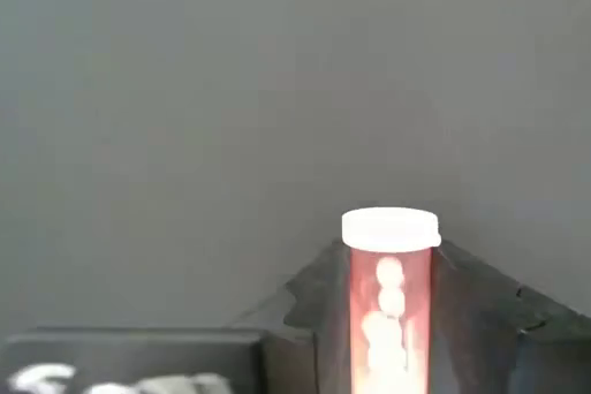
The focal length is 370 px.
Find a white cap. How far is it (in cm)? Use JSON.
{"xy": [381, 228], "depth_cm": 10.2}
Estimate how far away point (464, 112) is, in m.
0.134
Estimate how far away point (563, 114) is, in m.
0.129
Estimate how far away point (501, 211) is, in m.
0.129
